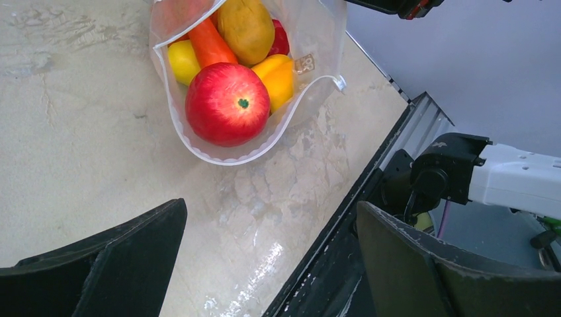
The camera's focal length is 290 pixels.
the red apple at (227, 100) width (real): 0.074 meters
closer to camera (the red apple at (227, 100) vs the yellow pepper at (273, 69)): the red apple
